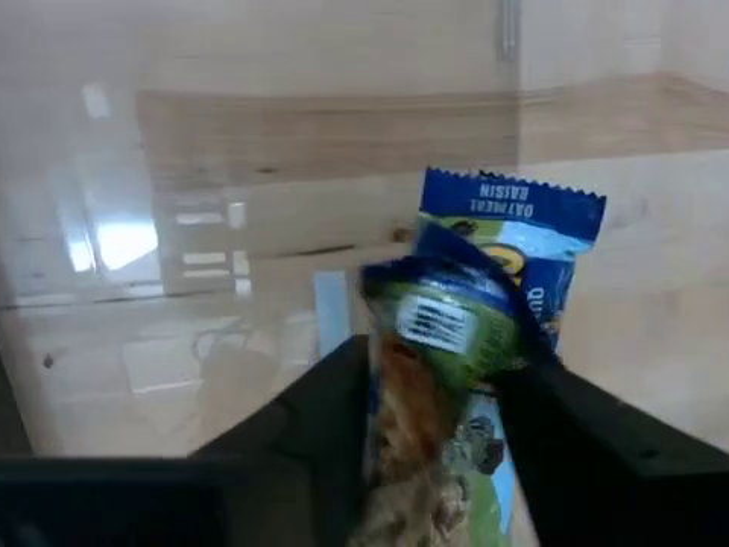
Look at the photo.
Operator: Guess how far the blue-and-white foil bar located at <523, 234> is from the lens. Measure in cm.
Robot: 8.3 cm
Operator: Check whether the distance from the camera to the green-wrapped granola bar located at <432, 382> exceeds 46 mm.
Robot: yep
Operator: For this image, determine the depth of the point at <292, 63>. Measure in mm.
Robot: 129 mm
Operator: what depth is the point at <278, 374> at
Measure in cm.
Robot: 15.2 cm
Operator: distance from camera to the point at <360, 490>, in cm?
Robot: 8.6 cm
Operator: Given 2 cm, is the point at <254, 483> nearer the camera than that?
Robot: nope
